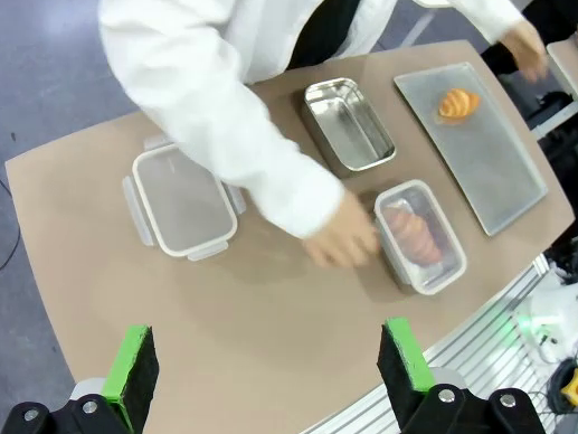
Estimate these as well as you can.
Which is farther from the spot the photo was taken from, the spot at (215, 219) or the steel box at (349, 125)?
the steel box at (349, 125)
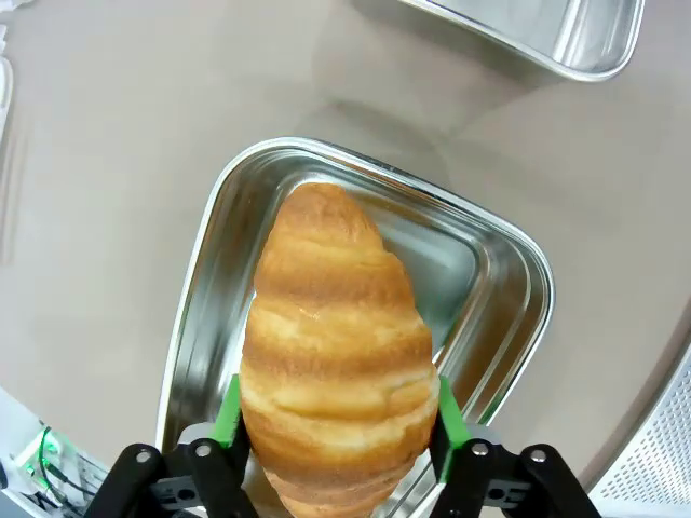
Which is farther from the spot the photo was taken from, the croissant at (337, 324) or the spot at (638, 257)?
the spot at (638, 257)
